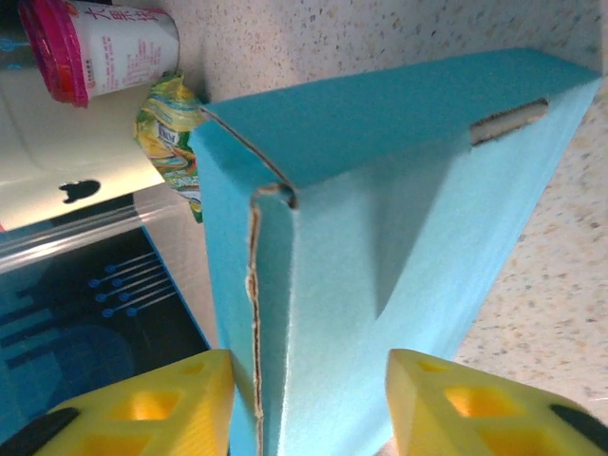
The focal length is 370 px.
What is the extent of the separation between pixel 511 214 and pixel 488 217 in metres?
0.024

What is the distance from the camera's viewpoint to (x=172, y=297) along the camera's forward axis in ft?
2.599

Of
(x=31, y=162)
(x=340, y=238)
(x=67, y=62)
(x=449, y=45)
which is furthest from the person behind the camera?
(x=31, y=162)

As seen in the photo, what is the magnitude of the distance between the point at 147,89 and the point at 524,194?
1.289ft

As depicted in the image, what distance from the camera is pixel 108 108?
1.255 ft

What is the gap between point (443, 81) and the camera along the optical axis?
92 millimetres

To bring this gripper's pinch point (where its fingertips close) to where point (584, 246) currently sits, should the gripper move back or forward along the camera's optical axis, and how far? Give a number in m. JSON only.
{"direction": "forward", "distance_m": 0.047}

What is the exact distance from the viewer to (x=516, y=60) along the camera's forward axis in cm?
11.7

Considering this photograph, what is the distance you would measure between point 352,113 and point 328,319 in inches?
1.54

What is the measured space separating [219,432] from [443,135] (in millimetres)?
78

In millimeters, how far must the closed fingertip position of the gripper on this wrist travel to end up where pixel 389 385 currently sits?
20

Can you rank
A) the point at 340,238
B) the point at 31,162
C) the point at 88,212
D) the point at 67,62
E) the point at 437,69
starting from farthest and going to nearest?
the point at 88,212 > the point at 31,162 > the point at 67,62 > the point at 437,69 > the point at 340,238

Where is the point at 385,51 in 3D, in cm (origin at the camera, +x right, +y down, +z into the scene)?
(3.9, -8.8, 18.1)

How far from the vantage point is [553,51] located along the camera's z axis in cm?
12.8

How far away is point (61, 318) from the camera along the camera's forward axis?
2.305 feet

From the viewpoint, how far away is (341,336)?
0.078 metres

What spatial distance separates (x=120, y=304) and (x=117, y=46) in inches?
22.54

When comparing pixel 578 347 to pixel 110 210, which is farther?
pixel 110 210

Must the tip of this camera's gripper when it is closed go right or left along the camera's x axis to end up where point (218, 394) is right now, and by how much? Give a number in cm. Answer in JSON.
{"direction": "left", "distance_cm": 2.0}

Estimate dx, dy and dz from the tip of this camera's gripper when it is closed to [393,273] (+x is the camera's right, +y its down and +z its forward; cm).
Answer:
(1.8, -2.6, -1.2)

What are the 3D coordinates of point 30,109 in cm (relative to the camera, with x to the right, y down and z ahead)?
(-26.2, -11.7, 35.1)

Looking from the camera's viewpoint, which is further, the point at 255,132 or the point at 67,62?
the point at 67,62

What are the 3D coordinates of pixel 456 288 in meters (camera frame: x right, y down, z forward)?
(0.051, 0.019, 0.125)

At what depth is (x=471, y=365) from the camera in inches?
8.05

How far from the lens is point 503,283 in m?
0.173

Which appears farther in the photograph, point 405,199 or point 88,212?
point 88,212

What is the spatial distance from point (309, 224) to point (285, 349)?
26mm
